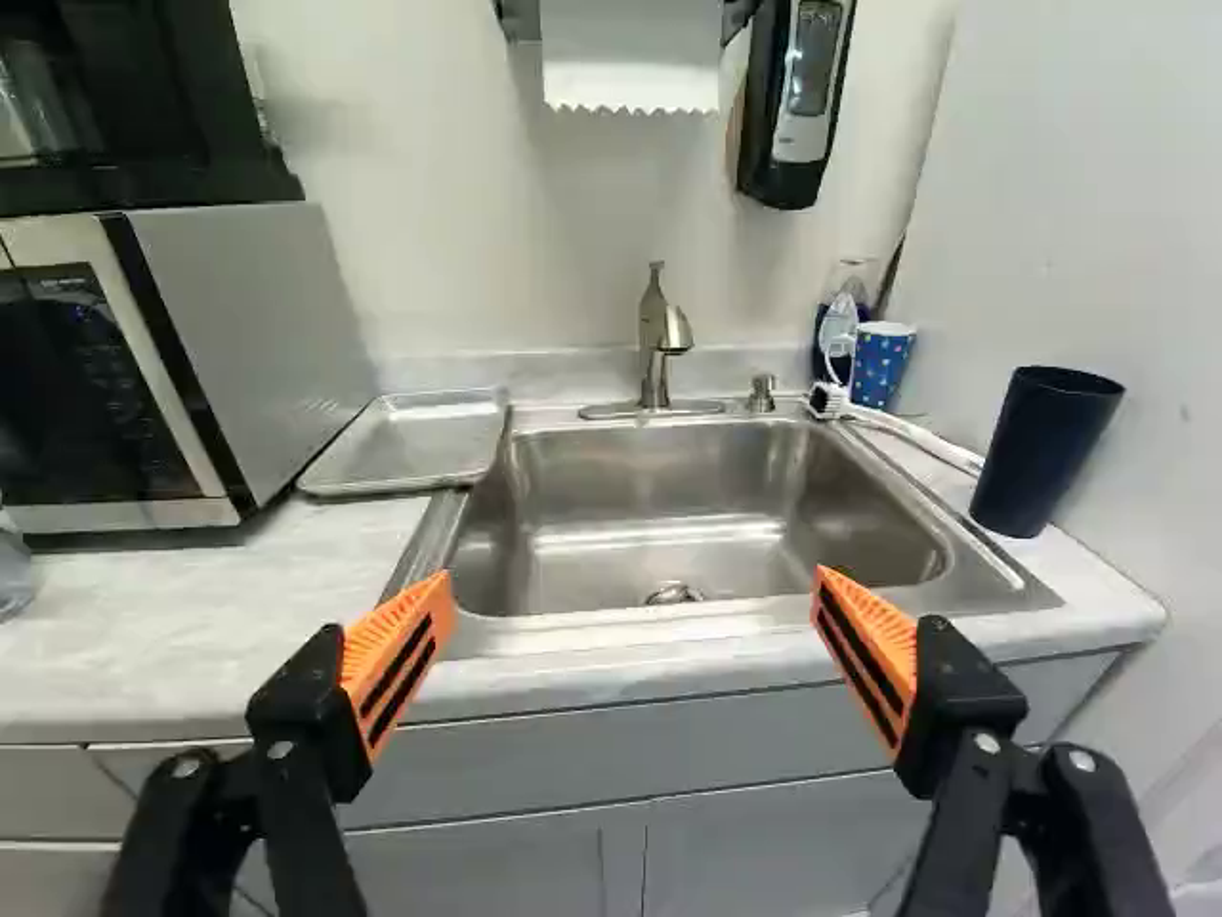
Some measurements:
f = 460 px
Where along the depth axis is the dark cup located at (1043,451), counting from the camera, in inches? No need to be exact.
around 17 inches
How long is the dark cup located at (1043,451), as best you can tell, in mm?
around 183 millimeters
